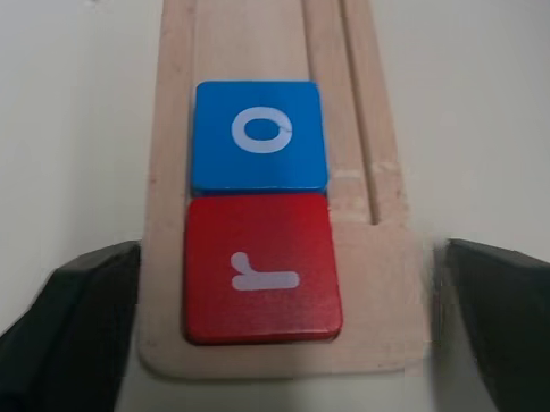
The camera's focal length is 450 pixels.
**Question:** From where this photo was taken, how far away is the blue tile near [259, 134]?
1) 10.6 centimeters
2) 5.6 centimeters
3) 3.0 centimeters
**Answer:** 1)

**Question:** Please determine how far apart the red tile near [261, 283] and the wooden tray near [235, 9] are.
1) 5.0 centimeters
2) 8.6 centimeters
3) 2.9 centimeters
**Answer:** 2)

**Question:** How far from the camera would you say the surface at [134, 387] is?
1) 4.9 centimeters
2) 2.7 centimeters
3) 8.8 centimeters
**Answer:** 3)

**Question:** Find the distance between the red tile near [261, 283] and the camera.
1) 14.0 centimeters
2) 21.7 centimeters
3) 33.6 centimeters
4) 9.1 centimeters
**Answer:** 4)

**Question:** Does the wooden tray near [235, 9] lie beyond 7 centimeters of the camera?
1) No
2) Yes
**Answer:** 2)

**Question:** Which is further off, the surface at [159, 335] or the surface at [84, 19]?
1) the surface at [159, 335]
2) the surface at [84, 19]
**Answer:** 2)

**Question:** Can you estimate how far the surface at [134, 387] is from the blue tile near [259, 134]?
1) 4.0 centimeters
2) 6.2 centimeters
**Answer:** 2)

